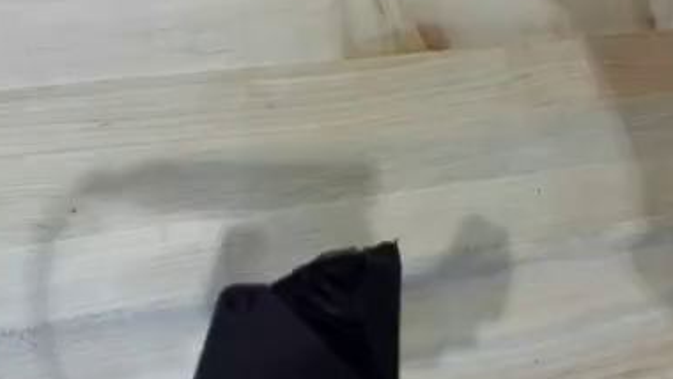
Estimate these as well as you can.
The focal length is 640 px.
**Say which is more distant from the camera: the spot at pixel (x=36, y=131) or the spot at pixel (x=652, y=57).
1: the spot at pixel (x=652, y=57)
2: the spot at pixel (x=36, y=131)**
1

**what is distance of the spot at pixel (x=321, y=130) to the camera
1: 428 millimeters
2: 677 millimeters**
1

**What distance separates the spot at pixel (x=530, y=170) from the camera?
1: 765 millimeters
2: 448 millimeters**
2

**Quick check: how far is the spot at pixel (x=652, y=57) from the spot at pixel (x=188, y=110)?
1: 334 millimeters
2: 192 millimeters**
1

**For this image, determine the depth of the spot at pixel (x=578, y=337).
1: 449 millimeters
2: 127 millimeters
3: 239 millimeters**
1

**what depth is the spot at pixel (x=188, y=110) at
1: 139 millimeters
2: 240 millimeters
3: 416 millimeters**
3

